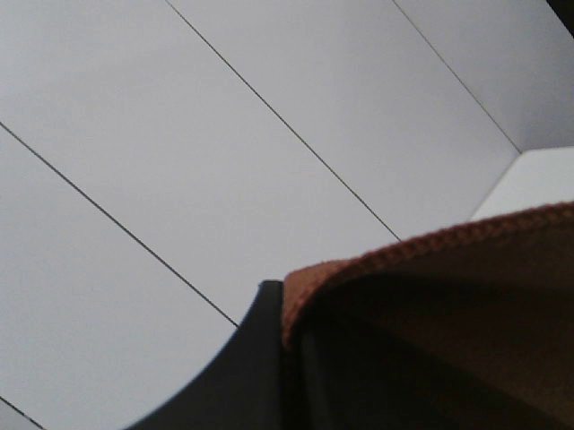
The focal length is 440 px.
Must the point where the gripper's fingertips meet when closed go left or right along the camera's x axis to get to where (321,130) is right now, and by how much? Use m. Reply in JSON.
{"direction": "right", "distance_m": 0.077}

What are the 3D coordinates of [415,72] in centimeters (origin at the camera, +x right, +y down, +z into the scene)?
(29.5, -27.9, 100.6)

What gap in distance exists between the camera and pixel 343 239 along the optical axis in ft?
3.151

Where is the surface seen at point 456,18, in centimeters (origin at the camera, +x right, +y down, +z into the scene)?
(39.4, -40.9, 103.0)

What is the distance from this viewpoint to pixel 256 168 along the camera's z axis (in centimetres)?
89.3

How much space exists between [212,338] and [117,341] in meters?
0.170

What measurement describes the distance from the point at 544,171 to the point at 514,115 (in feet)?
0.546

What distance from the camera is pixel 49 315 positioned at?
2.502 ft

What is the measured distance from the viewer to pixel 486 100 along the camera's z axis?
1.063 meters

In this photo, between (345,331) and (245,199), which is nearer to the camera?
(345,331)

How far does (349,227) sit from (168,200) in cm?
38.8

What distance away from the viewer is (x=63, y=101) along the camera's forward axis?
769 millimetres

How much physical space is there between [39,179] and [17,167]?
0.037m

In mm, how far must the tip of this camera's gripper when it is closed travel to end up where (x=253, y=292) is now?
797

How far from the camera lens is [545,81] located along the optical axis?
110.8cm

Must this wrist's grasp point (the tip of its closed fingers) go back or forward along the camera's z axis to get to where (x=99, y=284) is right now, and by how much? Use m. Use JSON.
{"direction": "forward", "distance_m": 0.667}

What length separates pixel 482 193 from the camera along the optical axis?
3.519 ft

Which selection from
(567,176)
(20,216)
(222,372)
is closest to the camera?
(222,372)

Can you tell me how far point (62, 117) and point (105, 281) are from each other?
0.295 meters

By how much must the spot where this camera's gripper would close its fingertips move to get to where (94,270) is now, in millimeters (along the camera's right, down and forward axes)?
(-335, 101, 664)

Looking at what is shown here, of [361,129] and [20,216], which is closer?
[20,216]

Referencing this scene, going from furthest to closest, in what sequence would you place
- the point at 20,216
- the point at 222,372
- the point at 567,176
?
the point at 567,176, the point at 20,216, the point at 222,372

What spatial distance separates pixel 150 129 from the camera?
81.6 cm

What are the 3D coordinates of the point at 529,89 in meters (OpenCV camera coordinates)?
(0.598, -0.261, 1.095)

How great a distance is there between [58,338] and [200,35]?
1.990 ft

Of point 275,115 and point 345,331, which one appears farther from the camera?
point 275,115

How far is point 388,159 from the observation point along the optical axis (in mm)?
992
